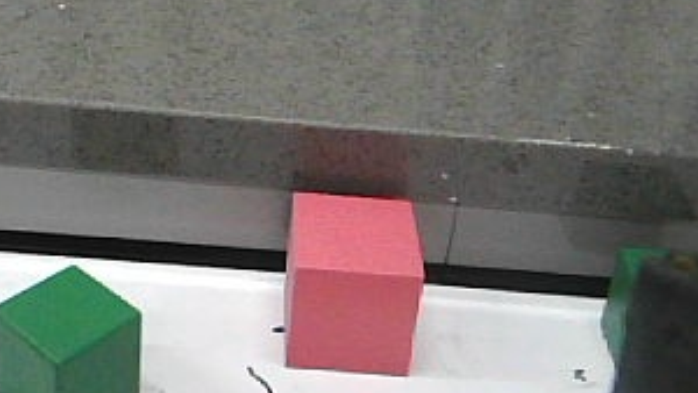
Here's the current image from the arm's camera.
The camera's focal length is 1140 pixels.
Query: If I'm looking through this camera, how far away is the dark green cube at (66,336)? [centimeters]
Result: Approx. 48.1 cm
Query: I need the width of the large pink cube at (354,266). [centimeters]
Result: Approx. 6.1 cm
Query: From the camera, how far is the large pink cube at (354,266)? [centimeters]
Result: Approx. 51.8 cm
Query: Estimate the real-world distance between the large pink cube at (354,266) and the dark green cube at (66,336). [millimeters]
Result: Approx. 133 mm
